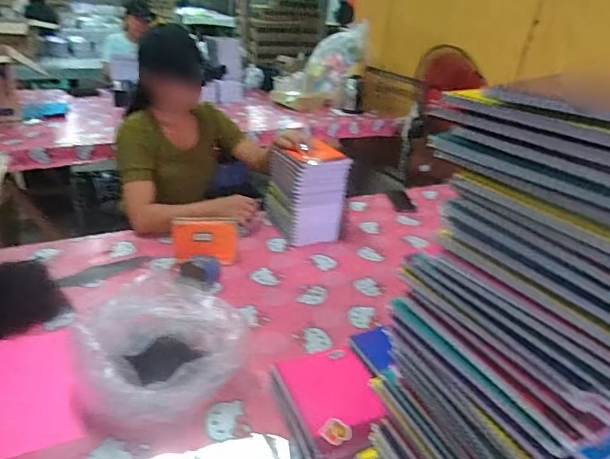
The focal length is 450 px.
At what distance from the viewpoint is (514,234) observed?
35.4 centimetres

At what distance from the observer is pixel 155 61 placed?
4.465 ft

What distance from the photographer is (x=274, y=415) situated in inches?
31.17

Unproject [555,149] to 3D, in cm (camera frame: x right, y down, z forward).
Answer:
(17.1, -5.4, 31.0)

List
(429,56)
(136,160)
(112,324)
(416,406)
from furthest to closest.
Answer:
(429,56), (136,160), (112,324), (416,406)

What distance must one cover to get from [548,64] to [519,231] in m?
2.39

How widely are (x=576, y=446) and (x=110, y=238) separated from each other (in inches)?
49.15

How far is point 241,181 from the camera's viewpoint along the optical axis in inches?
111.63

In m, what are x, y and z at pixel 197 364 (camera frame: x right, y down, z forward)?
(-0.184, 0.232, 0.779)

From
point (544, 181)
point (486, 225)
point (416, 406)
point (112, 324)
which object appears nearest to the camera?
point (544, 181)

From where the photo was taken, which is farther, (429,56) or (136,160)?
(429,56)

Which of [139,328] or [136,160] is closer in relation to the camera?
[139,328]

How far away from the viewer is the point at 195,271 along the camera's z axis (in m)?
1.12

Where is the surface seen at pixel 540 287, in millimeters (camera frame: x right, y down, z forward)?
(177, 44, 342)

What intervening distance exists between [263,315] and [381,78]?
6.811ft

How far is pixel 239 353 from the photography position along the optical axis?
0.81 m

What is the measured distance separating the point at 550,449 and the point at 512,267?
0.442 feet

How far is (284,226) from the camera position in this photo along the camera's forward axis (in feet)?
4.58

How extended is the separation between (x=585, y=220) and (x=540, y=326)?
3.54 inches

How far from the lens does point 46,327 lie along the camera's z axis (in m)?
0.95

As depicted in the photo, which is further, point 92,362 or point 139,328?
point 139,328

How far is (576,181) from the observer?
0.30 metres

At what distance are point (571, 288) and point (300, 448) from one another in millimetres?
532
